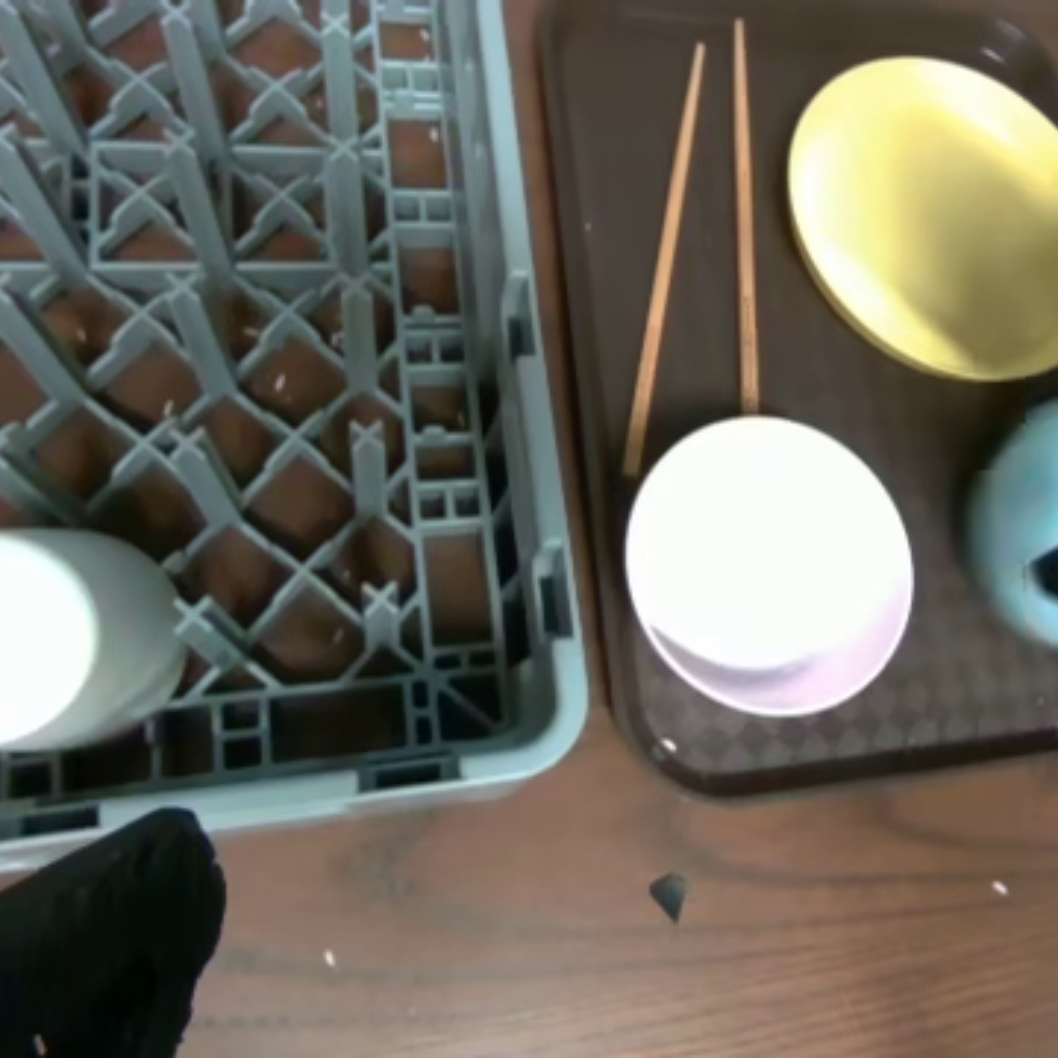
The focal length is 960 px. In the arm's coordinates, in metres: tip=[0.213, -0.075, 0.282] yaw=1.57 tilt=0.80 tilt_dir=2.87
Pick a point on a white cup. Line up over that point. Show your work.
White cup: at (4, 636)
Spot straight below the gripper: (447, 837)
Offset right in the image ≈ -0.125 m
Offset up in the image ≈ 0.050 m
Image right, in the arm's axes = (cos(yaw), sin(yaw)) = (cos(1.57), sin(1.57)) = (0.001, 1.000)
Image up, in the arm's axes = (-sin(yaw), cos(yaw)) = (-1.000, 0.001)
Move = offset right × image right + offset up × image up = -0.125 × (0.001, 1.000) + 0.050 × (-1.000, 0.001) = (-0.050, -0.125) m
Target = tip + move = (0.213, -0.075) + (-0.050, -0.125) = (0.163, -0.200) m
Distance to move = √((-0.050)² + (-0.125)²) = 0.135 m
Lined up before the move (within 0.02 m)? 0.135 ≥ 0.02, so no
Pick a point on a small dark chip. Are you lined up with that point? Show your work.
Small dark chip: at (665, 894)
Spot straight below the gripper: (447, 837)
Offset right in the image ≈ 0.087 m
Offset up in the image ≈ -0.022 m
Image right, in the arm's axes = (cos(yaw), sin(yaw)) = (cos(1.57), sin(1.57)) = (0.001, 1.000)
Image up, in the arm's axes = (-sin(yaw), cos(yaw)) = (-1.000, 0.001)
Move = offset right × image right + offset up × image up = 0.087 × (0.001, 1.000) + (-0.022) × (-1.000, 0.001) = (0.022, 0.087) m
Target = tip + move = (0.213, -0.075) + (0.022, 0.087) = (0.235, 0.012) m
Distance to move = √(0.022² + 0.087²) = 0.090 m
Lined up (within 0.02 m)? 0.090 ≥ 0.02, so no
